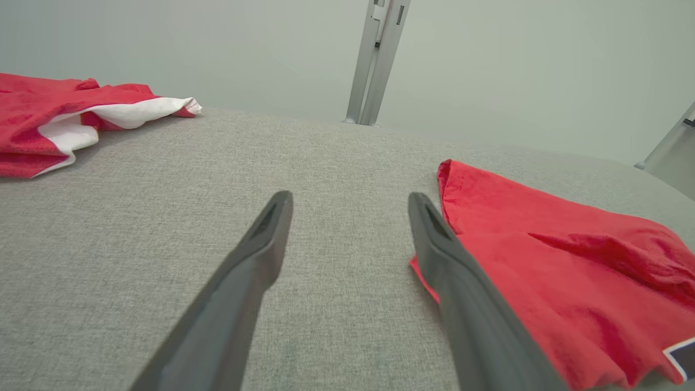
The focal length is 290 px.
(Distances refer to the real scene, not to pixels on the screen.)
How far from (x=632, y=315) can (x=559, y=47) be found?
70.9cm

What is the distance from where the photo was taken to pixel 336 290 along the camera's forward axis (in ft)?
0.602

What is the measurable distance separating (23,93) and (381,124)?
0.627 meters

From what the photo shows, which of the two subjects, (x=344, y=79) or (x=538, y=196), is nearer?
(x=538, y=196)

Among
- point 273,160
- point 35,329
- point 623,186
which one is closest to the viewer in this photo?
point 35,329

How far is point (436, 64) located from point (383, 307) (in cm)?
61.7

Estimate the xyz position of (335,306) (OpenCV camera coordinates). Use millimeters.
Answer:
(-7, 67, 175)

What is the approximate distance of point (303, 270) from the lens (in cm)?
18.9

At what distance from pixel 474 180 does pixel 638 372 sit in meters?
0.177

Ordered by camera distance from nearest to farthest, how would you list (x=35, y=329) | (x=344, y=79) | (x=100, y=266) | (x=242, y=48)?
(x=35, y=329), (x=100, y=266), (x=242, y=48), (x=344, y=79)

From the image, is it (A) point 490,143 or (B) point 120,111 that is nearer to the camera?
(B) point 120,111

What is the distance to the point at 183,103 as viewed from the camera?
0.308 meters

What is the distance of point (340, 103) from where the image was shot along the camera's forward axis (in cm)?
68.7

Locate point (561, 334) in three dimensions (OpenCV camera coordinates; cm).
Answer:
(11.2, 7.3, 15.0)

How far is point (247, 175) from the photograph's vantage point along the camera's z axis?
0.251m

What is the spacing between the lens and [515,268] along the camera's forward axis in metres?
0.190

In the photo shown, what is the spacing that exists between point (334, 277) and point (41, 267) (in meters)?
0.173

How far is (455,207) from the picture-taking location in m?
0.266

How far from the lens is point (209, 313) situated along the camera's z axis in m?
0.062

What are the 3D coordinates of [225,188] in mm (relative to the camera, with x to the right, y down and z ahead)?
(-100, -6, 232)

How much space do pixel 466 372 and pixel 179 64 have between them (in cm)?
72.1

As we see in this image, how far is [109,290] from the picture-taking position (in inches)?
6.10

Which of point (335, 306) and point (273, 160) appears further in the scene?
point (273, 160)
